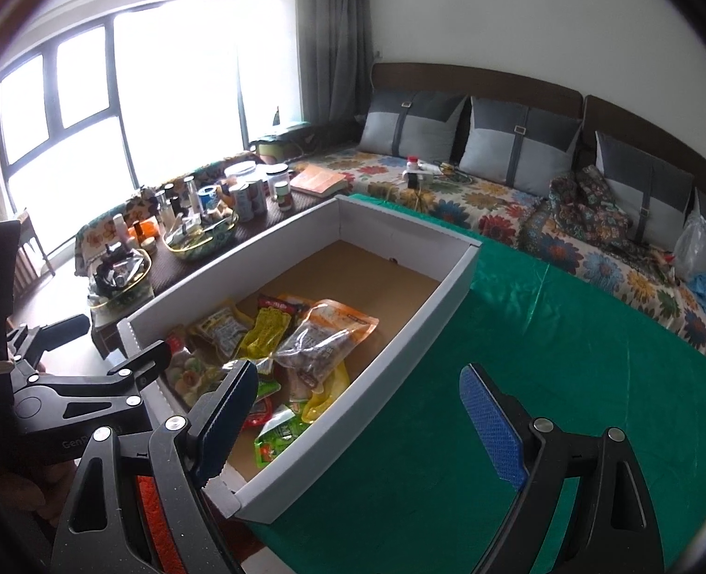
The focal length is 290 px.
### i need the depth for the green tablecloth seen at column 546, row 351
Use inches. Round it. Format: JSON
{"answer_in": 15}

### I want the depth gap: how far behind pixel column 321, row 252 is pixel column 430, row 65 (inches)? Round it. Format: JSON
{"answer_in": 25}

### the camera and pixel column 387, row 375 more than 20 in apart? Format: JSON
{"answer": false}

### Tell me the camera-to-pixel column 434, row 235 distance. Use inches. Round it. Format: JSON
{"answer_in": 18}

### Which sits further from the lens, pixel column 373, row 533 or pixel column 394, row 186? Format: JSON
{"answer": "pixel column 394, row 186"}

